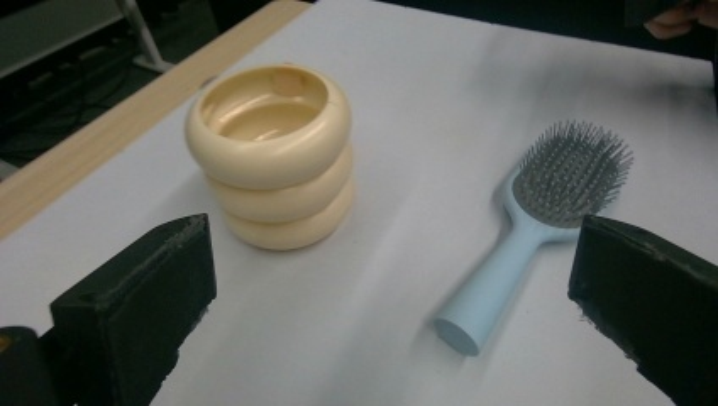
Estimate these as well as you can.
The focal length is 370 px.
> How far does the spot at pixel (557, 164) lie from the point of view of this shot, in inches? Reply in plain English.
The estimated depth of the spot at pixel (557, 164) from the camera is 10.8 inches.
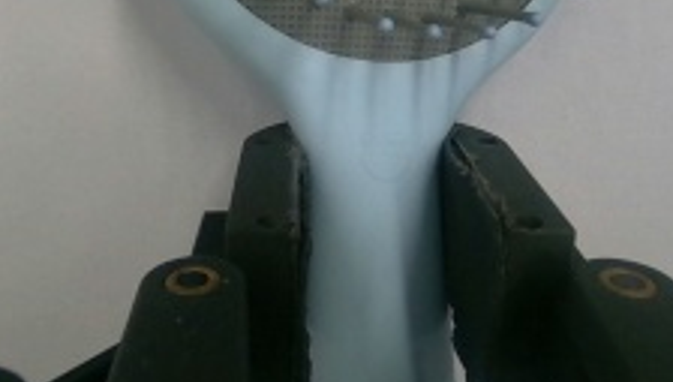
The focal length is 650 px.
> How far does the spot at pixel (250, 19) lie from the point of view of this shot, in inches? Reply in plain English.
The estimated depth of the spot at pixel (250, 19) from the camera is 3.3 inches.
